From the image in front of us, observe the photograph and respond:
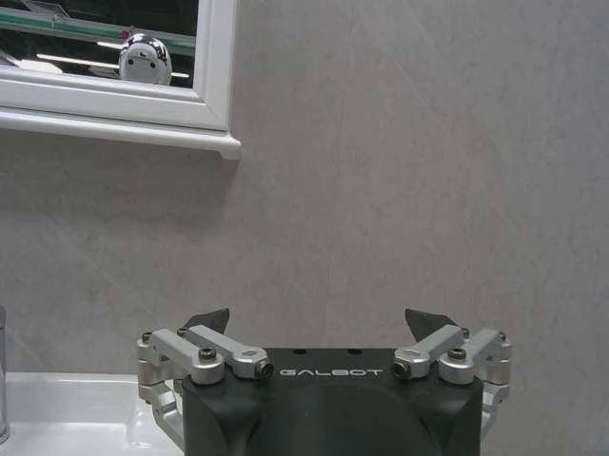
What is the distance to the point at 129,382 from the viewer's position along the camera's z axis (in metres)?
0.599

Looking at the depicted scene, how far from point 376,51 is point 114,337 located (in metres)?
0.638

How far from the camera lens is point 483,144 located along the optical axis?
25.99 inches

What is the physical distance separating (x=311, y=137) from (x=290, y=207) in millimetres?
121

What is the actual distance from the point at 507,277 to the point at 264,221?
464 mm

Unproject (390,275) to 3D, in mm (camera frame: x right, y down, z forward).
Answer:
(164, 79, 663)

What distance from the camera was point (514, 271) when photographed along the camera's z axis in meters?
0.692

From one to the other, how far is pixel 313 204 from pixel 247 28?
29.7cm

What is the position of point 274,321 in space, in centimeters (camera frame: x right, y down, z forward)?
(-4.1, 15.7, 64.6)

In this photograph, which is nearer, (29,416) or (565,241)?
(29,416)

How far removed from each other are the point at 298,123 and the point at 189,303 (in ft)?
1.139

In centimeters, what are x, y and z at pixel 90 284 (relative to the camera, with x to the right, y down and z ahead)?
(-32.9, 8.5, 59.1)

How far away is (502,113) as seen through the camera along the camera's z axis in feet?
2.163

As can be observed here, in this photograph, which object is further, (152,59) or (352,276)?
(352,276)

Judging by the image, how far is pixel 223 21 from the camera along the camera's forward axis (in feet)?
1.549

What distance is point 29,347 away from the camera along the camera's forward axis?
587 millimetres

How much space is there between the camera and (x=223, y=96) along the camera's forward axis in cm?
48.0

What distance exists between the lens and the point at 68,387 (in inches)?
22.99

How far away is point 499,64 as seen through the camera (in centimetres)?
64.9

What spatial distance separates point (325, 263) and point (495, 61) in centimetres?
46.3
